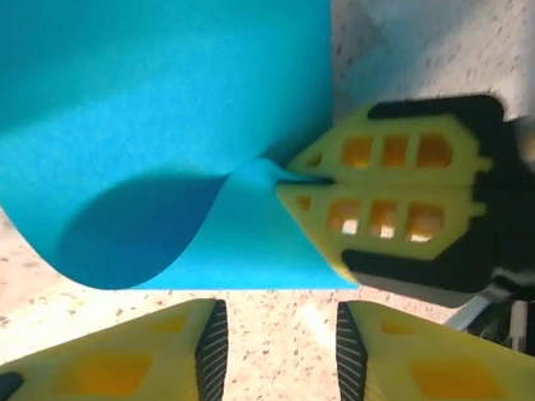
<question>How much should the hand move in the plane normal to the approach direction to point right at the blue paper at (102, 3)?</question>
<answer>39 mm left; 50 mm up</answer>
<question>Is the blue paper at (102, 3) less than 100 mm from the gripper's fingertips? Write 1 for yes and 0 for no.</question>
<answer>1</answer>
